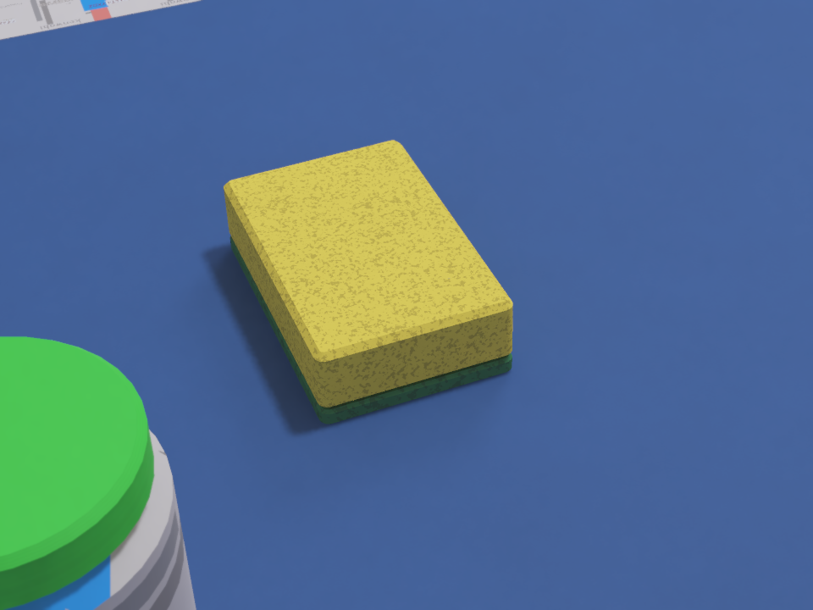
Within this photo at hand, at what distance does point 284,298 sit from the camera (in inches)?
19.46

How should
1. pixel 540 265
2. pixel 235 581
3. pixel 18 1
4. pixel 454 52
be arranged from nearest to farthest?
pixel 235 581
pixel 540 265
pixel 454 52
pixel 18 1

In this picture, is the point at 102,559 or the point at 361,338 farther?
the point at 361,338

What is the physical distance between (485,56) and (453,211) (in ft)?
0.343

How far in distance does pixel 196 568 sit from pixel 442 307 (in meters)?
0.107

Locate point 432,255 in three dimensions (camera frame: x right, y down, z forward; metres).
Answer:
(0.008, -0.016, 0.506)

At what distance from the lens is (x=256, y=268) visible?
522 millimetres

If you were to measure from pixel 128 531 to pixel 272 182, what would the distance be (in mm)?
222

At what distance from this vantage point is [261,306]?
53.2 cm

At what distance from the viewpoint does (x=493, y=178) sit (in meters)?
0.585

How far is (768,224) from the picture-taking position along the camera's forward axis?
559mm

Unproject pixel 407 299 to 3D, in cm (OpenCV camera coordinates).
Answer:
(0.0, -0.2, 49.0)

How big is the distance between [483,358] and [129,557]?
0.600ft

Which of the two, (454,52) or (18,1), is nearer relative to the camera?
(454,52)

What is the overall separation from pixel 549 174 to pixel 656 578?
0.191m

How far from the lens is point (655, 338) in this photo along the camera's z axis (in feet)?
1.690

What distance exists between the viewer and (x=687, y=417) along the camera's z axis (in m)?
0.487

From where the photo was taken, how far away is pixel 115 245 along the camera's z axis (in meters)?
0.561

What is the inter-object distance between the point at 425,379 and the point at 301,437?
0.042 metres

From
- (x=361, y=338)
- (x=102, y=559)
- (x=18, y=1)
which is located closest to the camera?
(x=102, y=559)

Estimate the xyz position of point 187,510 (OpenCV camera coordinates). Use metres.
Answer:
(-0.063, 0.059, 0.465)

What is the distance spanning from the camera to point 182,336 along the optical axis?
1.716 feet

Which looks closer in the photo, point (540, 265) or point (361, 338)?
point (361, 338)
